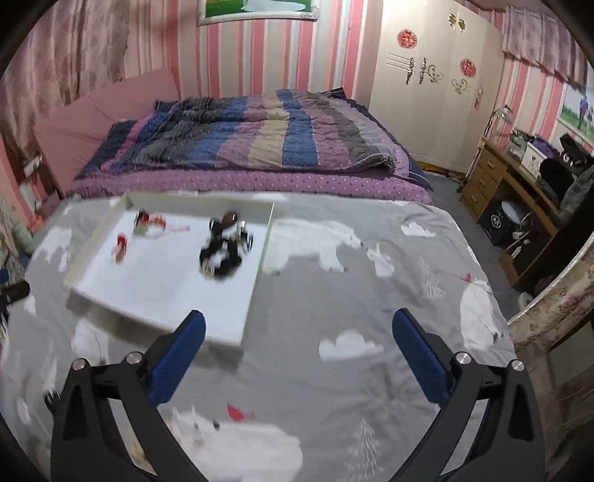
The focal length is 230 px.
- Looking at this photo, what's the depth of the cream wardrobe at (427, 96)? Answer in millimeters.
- 1690 millimeters
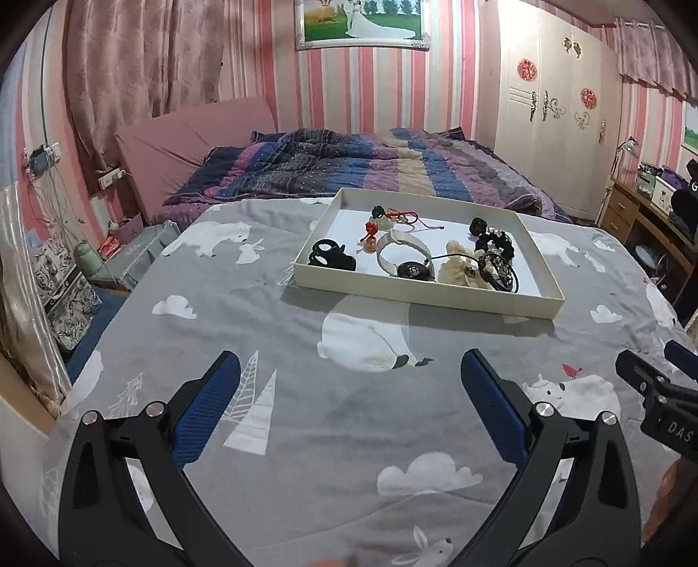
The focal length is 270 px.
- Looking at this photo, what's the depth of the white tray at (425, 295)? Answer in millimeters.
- 283 millimeters
